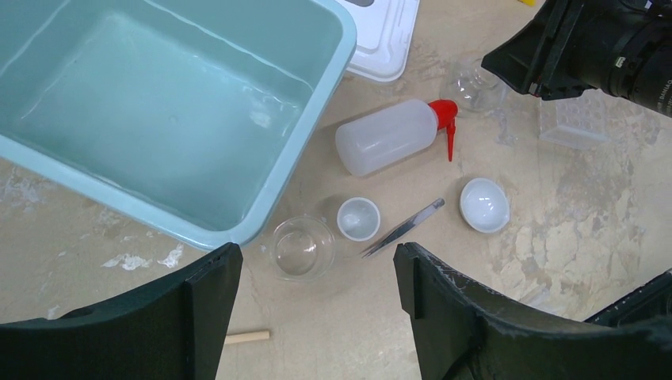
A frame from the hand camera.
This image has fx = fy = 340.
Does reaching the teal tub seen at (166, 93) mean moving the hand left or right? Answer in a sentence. Compared with the jaws, the teal tub seen at (166, 93) is off to the left.
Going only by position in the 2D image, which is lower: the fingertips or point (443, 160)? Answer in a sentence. The fingertips are lower in the 2D image.
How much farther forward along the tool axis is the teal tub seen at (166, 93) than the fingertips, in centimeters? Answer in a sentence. To be level with the teal tub seen at (166, 93), the gripper must still advance 25 centimeters.
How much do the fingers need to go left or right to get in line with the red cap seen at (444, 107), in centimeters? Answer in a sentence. The left/right gap between the gripper fingers and the red cap seen at (444, 107) measures 13 centimeters to the right.
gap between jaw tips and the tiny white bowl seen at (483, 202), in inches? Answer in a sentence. From the fingertips, the distance to the tiny white bowl seen at (483, 202) comes to 12 inches.
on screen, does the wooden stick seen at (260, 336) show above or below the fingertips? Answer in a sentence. In the photo, the wooden stick seen at (260, 336) is below the fingertips.
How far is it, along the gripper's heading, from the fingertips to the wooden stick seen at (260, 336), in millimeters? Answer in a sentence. The along-axis distance from the fingertips to the wooden stick seen at (260, 336) works out to 37 millimeters.
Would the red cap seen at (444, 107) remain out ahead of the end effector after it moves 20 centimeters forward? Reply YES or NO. YES
